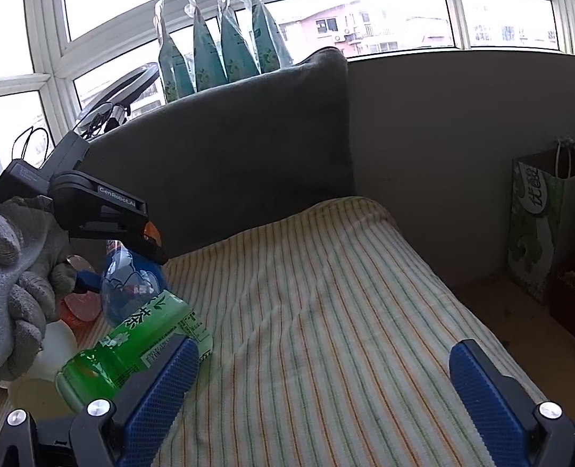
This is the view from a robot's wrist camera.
(1) Tell me how far into the scene the striped cushion at x=330, y=340 sits, measured from the camera. Roughly is fine. Reply in plain English.
Solution: The camera's distance to the striped cushion at x=330, y=340 comes out to 0.22m.
(2) How far off is the striped cushion at x=330, y=340 from the spot at x=563, y=258? Roughly is fine. Reply in plain English.
Solution: The direct distance between the spot at x=563, y=258 and the striped cushion at x=330, y=340 works out to 0.45m.
(3) Which is closer: the spot at x=563, y=258, the spot at x=382, y=341? Reply in plain English.
Solution: In this photo, of the spot at x=563, y=258 and the spot at x=382, y=341, the one closer to the camera is the spot at x=382, y=341.
